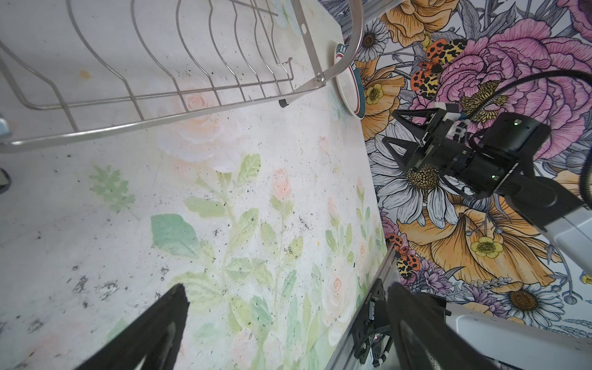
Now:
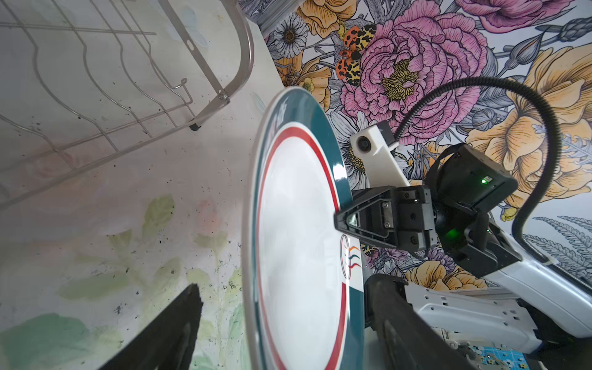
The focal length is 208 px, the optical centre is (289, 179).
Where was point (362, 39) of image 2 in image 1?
[447, 53]
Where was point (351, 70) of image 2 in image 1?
[427, 83]
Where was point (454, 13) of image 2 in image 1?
[568, 38]
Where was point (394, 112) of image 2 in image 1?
[468, 134]
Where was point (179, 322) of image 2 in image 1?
on the gripper
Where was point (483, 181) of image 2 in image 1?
moved
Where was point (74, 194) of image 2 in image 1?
[202, 131]
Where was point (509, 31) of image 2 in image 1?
out of view
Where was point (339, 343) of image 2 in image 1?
hidden
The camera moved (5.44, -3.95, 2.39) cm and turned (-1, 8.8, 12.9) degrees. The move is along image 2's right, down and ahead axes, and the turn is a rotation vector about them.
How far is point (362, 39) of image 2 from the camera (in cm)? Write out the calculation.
In image 1: (447, 53)
Lens distortion: small, but non-square pixels can throw off triangulation
Depth by eye: about 61.8 cm
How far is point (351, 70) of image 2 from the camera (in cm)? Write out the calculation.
In image 1: (427, 83)
Lens distortion: small, but non-square pixels can throw off triangulation
Depth by eye: about 65.3 cm
